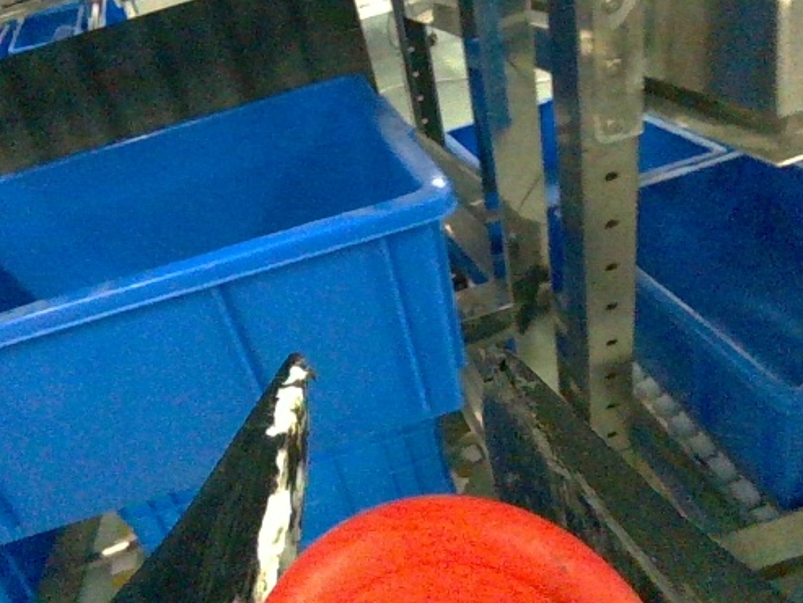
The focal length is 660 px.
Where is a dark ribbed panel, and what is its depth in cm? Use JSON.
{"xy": [132, 82], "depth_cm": 66.4}
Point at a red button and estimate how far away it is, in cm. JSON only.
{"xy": [458, 554], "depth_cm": 6.7}
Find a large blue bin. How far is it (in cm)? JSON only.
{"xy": [157, 294], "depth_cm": 36.1}
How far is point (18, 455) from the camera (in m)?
0.405
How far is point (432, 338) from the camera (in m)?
0.414
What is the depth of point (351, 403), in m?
0.426
